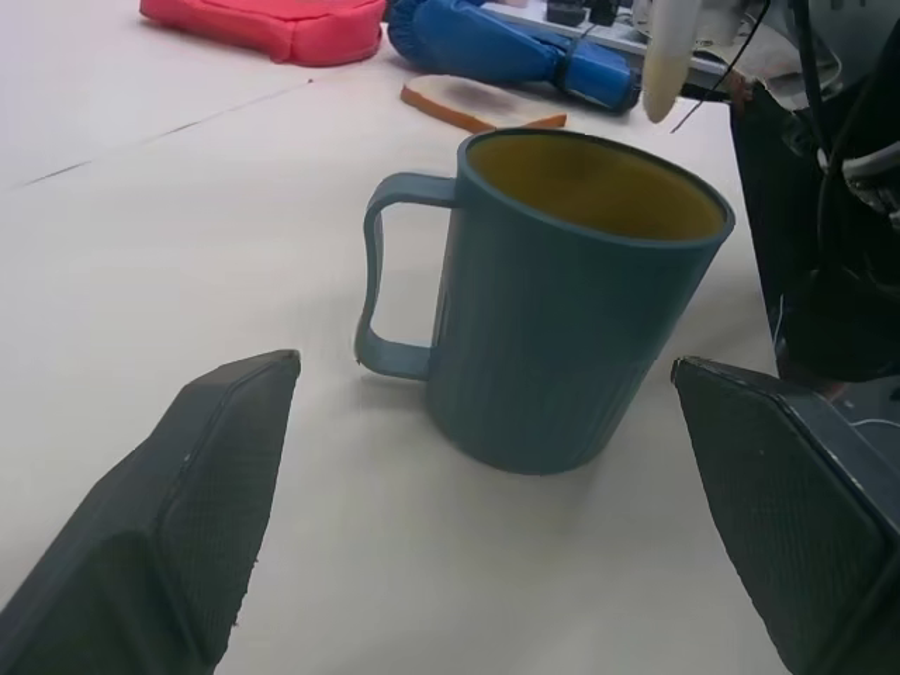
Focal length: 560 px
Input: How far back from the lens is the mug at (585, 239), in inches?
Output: 5.3
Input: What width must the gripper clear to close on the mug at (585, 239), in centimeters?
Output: 9.8
